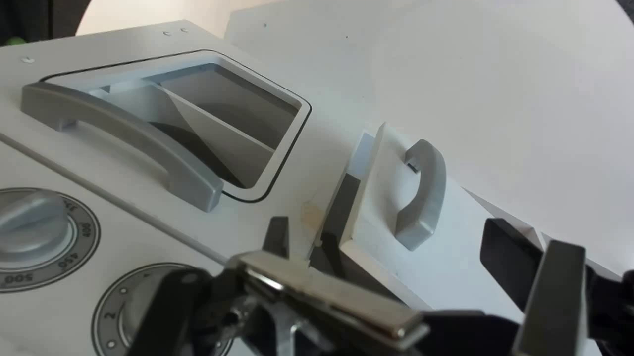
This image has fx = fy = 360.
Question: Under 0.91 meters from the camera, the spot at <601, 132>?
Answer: Yep

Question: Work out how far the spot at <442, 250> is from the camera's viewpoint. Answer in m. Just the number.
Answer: 0.231

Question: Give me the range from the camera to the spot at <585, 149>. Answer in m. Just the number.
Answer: 0.452

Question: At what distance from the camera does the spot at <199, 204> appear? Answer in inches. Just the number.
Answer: 8.3

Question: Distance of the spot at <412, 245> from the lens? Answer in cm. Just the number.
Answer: 20.6

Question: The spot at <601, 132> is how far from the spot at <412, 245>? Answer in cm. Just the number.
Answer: 38.2

